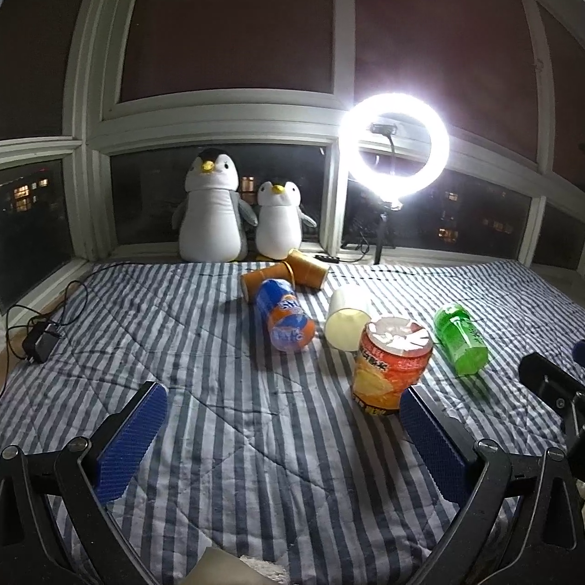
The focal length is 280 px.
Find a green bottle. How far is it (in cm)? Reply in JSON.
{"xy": [460, 336], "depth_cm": 35.4}
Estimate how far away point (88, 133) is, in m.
0.535
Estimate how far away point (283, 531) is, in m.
0.179
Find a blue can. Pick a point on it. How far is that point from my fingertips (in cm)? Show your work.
Where the fingertips would meet: pixel (283, 373), depth ≈ 13.1 cm
Blue can: pixel (291, 328), depth ≈ 38.0 cm
Ahead = object depth − fingertip depth = 38.0 − 13.1 = 24.9 cm
Right of the fingertips ≈ 1.0 cm
Down from the fingertips ≈ 0.4 cm
Straight-line distance = √(ahead² + right² + down²) = √(24.9² + 1.0² + 0.4²) = 24.9 cm
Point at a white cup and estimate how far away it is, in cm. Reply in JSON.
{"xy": [350, 305], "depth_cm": 38.4}
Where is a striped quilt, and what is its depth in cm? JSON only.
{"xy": [265, 463], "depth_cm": 24.1}
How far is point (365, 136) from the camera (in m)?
0.610
